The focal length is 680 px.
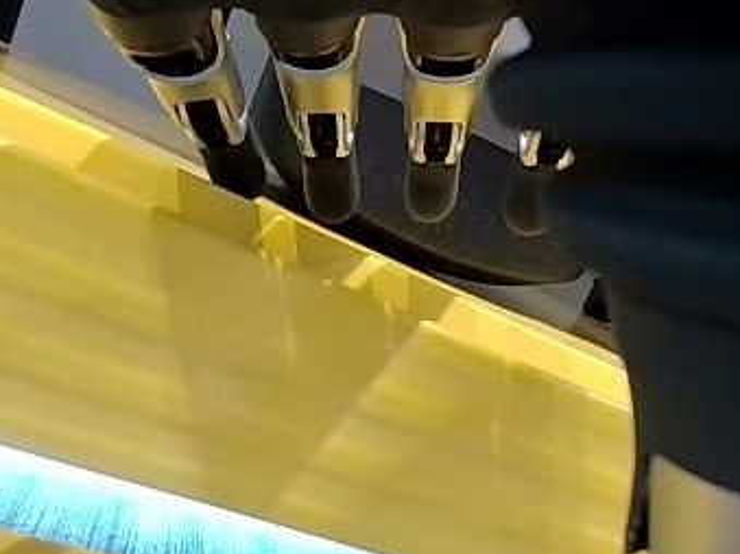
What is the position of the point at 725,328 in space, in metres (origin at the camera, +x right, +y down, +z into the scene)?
(0.031, 0.005, 0.061)

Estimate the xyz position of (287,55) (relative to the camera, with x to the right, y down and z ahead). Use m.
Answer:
(-0.018, -0.046, 0.154)

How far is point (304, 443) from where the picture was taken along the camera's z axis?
0.143 m

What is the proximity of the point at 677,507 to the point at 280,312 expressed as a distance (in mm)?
87

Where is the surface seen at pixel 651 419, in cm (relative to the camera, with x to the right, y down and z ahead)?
(3.0, 1.5, 7.1)

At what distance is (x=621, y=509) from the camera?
0.505 ft

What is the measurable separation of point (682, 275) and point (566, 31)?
0.077ft

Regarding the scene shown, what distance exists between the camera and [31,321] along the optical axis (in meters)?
0.134

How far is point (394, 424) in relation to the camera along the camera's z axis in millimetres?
145

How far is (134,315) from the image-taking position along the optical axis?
0.446ft

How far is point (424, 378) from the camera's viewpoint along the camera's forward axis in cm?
14.4

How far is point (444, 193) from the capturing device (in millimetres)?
196

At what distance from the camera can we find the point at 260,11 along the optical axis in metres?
0.088

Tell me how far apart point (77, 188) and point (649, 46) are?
4.17 inches

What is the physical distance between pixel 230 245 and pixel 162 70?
0.036 metres

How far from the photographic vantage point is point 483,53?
146 millimetres
